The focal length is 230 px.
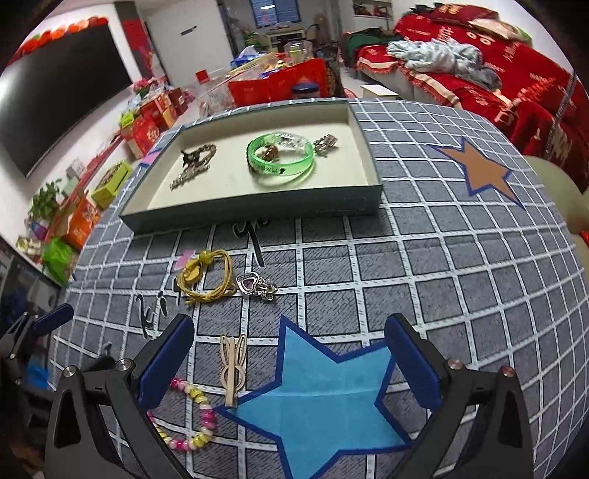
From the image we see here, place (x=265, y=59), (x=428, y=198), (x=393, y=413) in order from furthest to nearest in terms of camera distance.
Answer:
(x=265, y=59) → (x=428, y=198) → (x=393, y=413)

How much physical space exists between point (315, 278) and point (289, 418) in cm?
10.5

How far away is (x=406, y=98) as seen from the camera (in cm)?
118.3

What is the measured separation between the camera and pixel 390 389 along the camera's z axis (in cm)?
11.8

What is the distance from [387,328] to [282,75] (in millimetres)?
768

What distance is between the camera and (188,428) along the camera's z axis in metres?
0.119

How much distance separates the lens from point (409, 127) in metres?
0.280

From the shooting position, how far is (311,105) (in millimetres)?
293

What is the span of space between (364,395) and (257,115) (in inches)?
14.80

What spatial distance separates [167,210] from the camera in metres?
0.204

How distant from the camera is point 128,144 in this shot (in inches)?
62.96

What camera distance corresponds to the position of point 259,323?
161 millimetres

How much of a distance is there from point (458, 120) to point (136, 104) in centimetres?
292.2

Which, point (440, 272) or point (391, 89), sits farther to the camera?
point (391, 89)

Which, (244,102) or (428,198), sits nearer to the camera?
(428,198)

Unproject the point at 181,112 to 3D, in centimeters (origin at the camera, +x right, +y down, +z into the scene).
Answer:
(-132.9, -173.7, 220.6)

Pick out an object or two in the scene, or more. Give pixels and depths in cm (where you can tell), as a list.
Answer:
- heart pendant (253, 284): 17.9 cm
- shallow grey-green tray (258, 210): 20.2 cm
- green bangle (281, 158)
- beige hair clip (233, 365): 14.3 cm
- pink-yellow bead bracelet (195, 416)
- yellow cord bracelet (204, 275)

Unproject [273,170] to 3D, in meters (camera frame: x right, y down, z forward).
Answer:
(-0.015, -0.084, 0.223)
